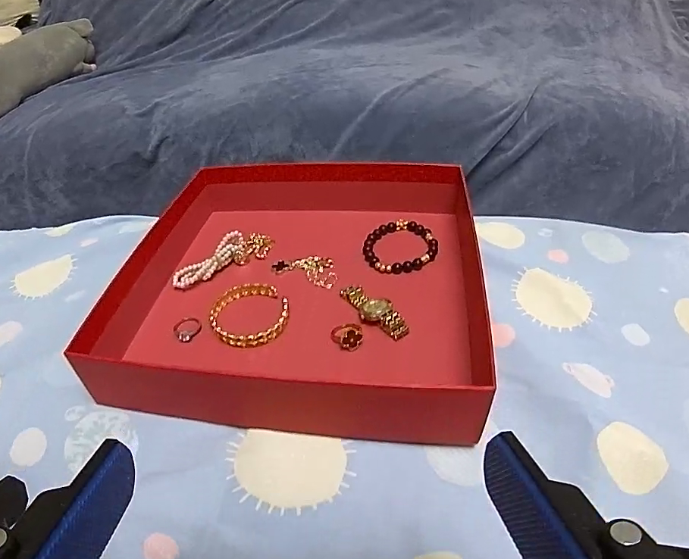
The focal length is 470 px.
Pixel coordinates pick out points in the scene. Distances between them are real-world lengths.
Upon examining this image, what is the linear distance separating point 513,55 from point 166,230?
0.877 m

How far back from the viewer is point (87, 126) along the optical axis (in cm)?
82.4

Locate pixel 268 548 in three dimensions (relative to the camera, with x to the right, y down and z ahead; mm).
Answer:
(-35, 129, 197)

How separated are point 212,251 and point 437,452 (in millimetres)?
255

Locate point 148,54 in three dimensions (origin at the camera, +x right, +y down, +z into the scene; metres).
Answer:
(-0.523, -0.630, 1.096)

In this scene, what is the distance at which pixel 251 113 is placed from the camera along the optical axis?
79.4cm

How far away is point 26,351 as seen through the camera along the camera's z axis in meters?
0.302

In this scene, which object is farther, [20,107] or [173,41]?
[173,41]

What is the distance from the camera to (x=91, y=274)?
375 mm

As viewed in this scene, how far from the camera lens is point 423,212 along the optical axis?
41.7cm

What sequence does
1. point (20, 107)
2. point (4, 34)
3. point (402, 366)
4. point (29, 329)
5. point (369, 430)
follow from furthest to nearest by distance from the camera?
point (4, 34)
point (20, 107)
point (29, 329)
point (402, 366)
point (369, 430)

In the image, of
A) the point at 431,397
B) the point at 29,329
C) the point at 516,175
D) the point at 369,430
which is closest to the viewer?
the point at 431,397

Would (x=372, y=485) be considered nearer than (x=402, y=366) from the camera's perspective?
Yes

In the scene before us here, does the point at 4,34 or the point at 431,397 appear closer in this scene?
the point at 431,397

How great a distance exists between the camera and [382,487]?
0.731 ft

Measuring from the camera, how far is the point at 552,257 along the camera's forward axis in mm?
374

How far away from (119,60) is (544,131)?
1.109 metres

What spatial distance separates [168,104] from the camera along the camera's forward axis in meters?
0.824

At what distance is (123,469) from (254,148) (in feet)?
2.549

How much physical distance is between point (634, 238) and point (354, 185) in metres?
0.276

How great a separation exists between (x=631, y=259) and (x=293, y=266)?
0.984 ft

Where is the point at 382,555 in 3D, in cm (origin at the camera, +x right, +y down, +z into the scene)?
(2.0, 13.0, 19.3)

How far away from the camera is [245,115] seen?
79.5 cm
